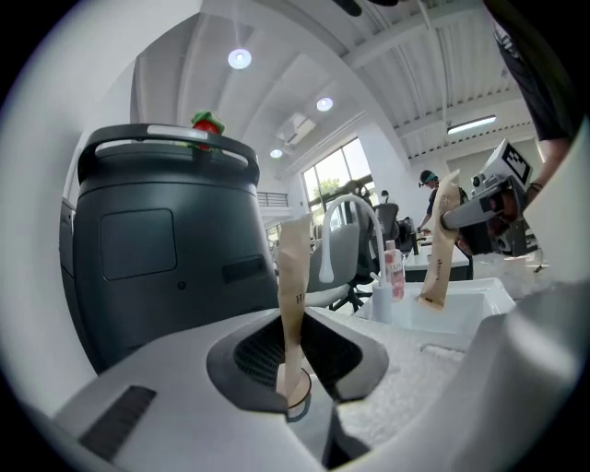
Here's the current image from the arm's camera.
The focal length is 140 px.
Which of these two is further from the camera: the point at (x=416, y=167), the point at (x=329, y=143)?
[A] the point at (x=416, y=167)
[B] the point at (x=329, y=143)

[B] the point at (x=329, y=143)

Could you figure out which of the point at (x=252, y=191) and the point at (x=400, y=186) is farther away?
[A] the point at (x=400, y=186)
[B] the point at (x=252, y=191)

[A] the point at (x=400, y=186)

Checking: how far is the point at (x=398, y=170) from my camera right now?
[A] 7.3 feet
[B] 11.1 feet

[B] 11.1 feet

